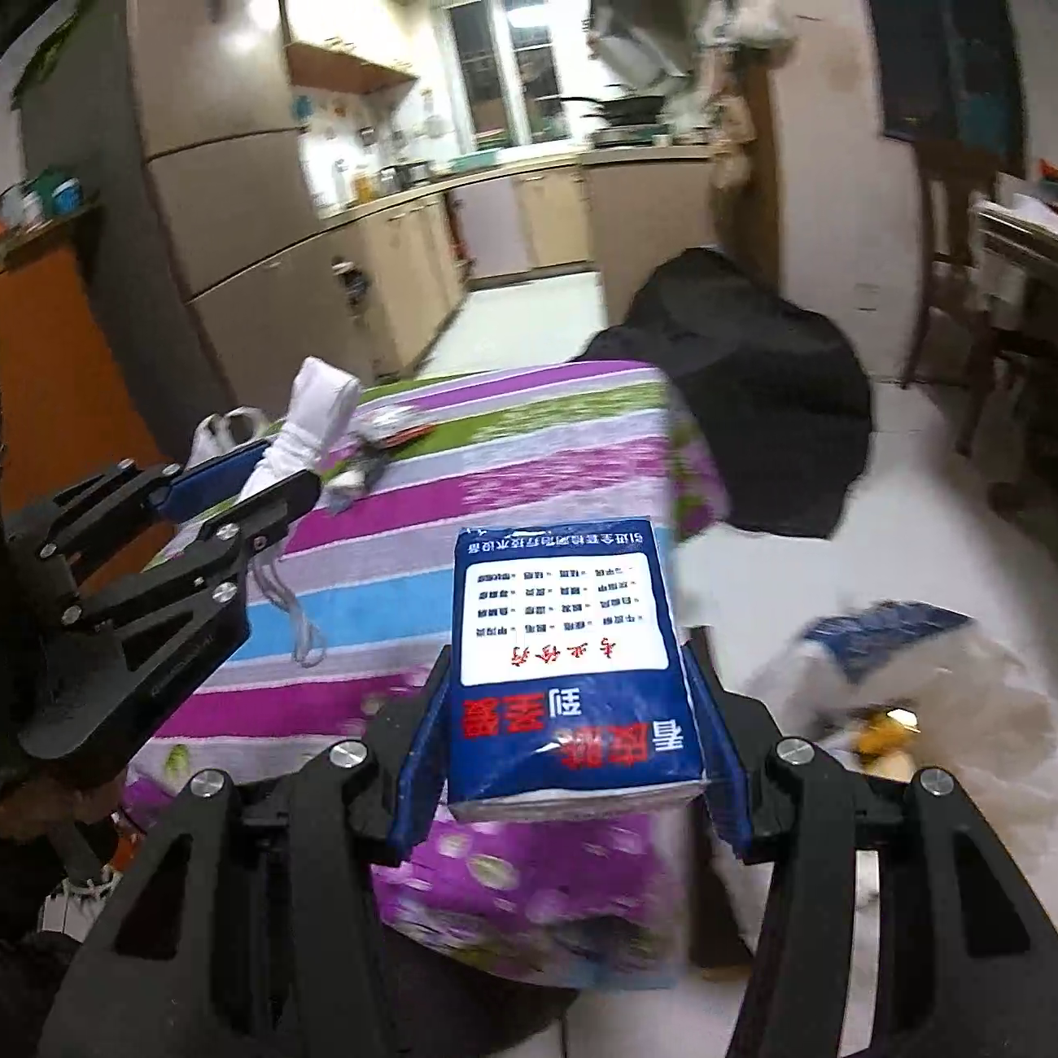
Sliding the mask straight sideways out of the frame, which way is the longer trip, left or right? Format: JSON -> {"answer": "right"}
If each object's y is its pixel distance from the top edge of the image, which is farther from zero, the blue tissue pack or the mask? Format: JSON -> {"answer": "the blue tissue pack"}
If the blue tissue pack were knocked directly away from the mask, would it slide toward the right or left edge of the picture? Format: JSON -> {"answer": "right"}
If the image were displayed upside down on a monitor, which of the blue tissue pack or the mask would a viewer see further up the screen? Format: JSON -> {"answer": "the blue tissue pack"}
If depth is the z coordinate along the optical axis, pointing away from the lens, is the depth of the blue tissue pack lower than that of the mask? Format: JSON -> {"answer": "yes"}
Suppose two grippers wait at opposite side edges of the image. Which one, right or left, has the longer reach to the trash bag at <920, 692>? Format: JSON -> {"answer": "left"}
